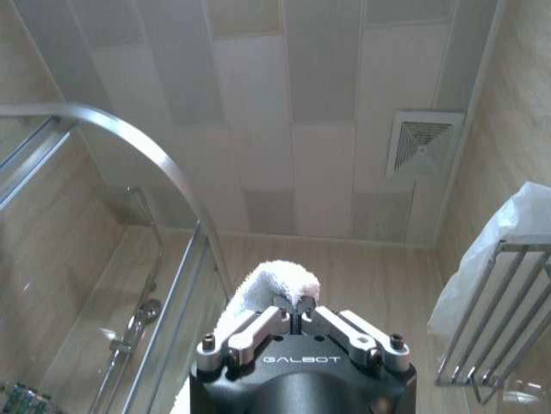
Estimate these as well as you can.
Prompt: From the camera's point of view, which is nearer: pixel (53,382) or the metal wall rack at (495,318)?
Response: the metal wall rack at (495,318)

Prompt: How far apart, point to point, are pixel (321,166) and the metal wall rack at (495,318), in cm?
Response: around 88.4 cm

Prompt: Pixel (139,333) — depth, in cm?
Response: around 144.4 cm

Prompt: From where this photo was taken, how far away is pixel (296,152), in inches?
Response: around 56.5 in

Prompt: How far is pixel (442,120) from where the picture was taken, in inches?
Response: around 48.0 in

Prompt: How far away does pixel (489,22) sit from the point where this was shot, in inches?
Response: around 39.7 in

